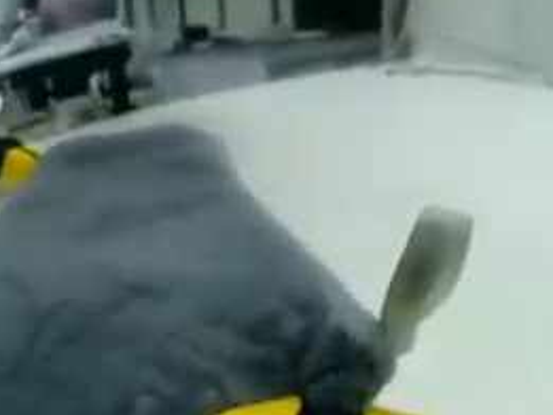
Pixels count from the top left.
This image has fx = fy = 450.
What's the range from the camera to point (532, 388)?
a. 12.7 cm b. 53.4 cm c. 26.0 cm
a
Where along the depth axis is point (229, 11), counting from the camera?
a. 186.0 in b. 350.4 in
a
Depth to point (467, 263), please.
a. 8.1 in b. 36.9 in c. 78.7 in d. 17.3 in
a
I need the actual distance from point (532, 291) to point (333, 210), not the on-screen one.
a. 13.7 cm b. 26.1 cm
a
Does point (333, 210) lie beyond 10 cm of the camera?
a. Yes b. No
a
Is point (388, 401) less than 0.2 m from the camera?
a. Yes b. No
a
